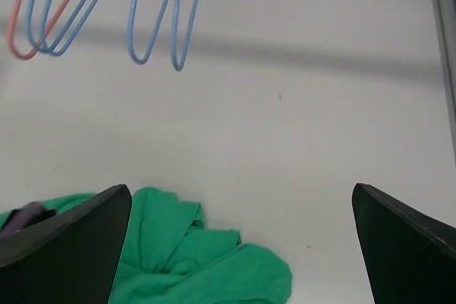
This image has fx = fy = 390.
Q: In this image, how far are the gripper's fingertips from the green garment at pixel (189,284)?
A: About 33.0 centimetres
